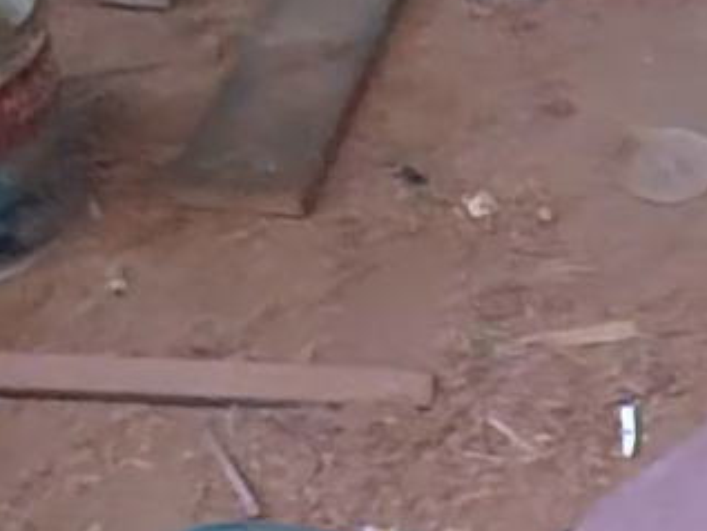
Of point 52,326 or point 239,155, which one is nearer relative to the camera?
point 52,326

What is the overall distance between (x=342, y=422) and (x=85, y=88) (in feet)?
1.60

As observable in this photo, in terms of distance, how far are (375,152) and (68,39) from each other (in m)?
0.35

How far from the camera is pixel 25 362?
0.96 metres

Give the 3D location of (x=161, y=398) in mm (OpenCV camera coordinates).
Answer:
(-131, 91, 935)

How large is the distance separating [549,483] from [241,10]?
61.6 cm

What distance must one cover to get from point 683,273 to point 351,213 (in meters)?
0.26

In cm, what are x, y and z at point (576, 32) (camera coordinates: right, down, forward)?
(21.0, -21.9, 125.0)

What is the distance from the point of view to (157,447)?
91.2 centimetres

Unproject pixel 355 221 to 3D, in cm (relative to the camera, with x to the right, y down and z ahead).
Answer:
(0.2, -3.4, 105.6)

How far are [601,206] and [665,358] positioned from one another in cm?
18.0

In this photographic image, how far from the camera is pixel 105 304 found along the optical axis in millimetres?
1014

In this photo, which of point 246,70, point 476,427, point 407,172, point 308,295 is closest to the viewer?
point 476,427

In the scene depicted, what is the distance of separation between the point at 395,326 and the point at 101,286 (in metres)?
0.23

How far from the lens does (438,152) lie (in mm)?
1121

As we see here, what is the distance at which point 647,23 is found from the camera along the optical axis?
4.170ft

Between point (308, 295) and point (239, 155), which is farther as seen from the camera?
point (239, 155)

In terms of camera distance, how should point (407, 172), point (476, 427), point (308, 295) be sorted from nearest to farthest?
1. point (476, 427)
2. point (308, 295)
3. point (407, 172)

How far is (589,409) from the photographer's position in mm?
900

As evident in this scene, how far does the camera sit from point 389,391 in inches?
36.03

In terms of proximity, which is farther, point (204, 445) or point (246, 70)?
point (246, 70)

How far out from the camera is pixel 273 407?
0.92 metres

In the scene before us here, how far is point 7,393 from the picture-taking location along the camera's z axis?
0.95 metres
